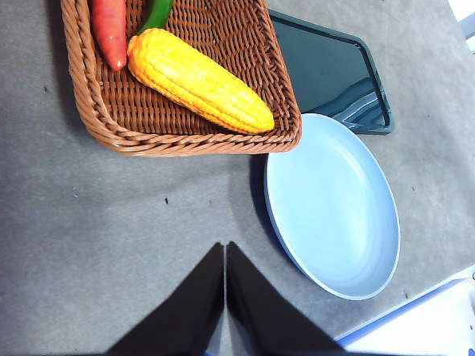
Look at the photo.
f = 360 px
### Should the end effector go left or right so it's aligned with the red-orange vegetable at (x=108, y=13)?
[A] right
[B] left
[B]

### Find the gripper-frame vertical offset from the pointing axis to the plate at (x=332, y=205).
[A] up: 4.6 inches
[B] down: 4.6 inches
[B]

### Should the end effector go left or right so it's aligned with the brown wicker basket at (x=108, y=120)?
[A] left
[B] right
[A]

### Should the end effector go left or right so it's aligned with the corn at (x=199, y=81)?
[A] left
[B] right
[A]

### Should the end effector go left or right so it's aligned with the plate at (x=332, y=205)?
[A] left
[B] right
[B]

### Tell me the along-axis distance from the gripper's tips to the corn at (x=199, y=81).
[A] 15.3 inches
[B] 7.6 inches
[B]

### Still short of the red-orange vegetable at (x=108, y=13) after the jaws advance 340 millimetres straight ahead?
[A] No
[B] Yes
[A]

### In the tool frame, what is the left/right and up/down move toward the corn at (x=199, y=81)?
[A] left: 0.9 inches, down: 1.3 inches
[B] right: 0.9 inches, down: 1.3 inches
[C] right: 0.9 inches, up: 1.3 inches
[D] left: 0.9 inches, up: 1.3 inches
[D]

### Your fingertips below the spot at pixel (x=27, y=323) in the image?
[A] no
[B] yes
[A]

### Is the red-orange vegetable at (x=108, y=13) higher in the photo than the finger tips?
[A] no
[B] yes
[B]

